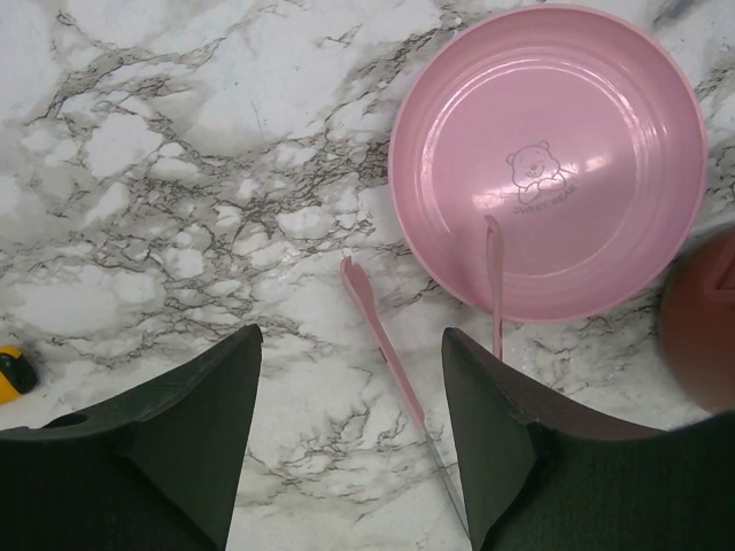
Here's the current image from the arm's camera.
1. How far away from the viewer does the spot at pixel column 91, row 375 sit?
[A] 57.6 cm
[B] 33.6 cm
[B]
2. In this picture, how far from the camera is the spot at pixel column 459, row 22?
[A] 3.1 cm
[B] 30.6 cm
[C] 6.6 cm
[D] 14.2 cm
[B]
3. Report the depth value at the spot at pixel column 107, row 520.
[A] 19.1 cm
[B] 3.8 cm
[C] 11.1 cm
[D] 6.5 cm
[D]
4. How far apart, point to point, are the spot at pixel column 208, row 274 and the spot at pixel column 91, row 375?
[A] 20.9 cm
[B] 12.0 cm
[B]
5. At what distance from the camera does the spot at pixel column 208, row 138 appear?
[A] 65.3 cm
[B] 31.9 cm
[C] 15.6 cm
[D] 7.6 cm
[B]
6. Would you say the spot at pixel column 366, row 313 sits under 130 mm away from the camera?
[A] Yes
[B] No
[B]
